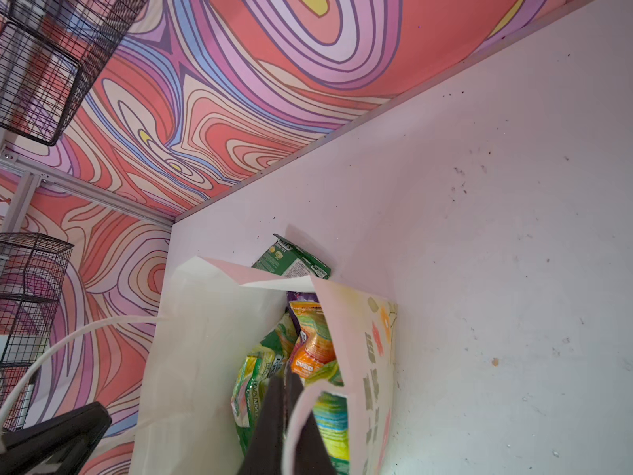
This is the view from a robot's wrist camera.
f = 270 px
More than 200 millimeters between the camera and pixel column 428, row 211?
=> yes
More than 1000 millimeters between the camera and pixel column 29, row 417?
=> no
More than 800 millimeters between the camera and pixel column 515, row 18?
=> no
